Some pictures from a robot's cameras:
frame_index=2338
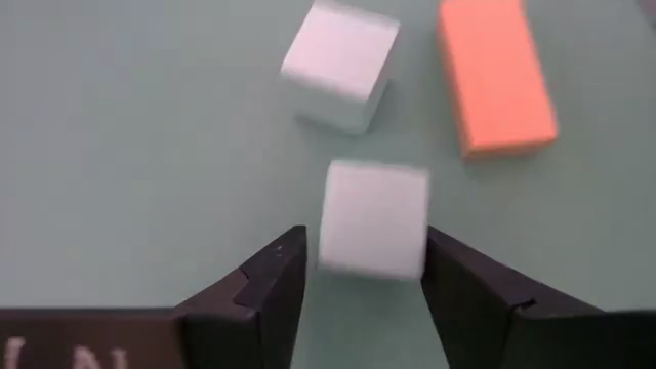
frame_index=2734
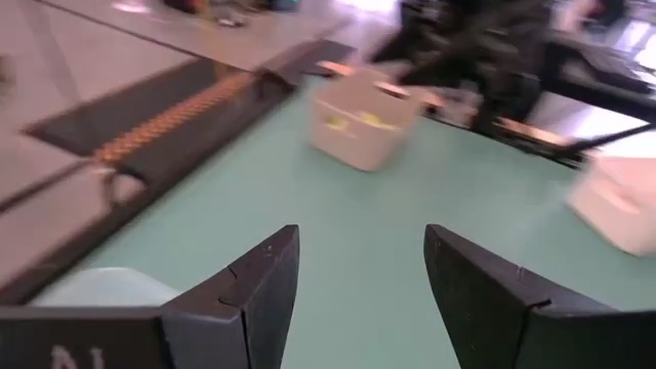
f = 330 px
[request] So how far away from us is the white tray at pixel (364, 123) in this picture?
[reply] 44.8 cm
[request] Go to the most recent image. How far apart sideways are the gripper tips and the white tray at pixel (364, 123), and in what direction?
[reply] Right 3.4 cm
